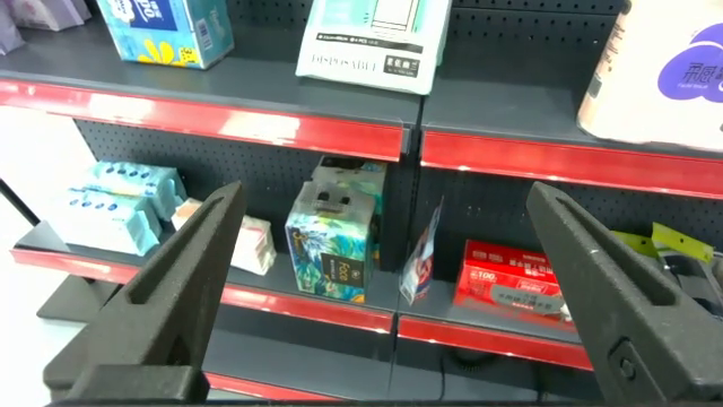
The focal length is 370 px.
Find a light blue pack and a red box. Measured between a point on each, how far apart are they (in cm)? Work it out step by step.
Light blue pack: at (104, 221), depth ~ 72.9 cm
Red box: at (508, 278), depth ~ 63.3 cm
Gap across the image ~ 76.9 cm
Depth gap = 72.9 - 63.3 = 9.6 cm
Straight-line distance = sqrt(gap across the image**2 + depth gap**2) = sqrt(76.9**2 + 9.6**2) = 77.5 cm
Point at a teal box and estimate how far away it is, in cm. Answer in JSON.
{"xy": [174, 33], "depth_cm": 49.0}
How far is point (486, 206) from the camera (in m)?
0.795
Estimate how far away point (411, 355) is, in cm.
100.6
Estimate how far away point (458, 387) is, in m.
0.957
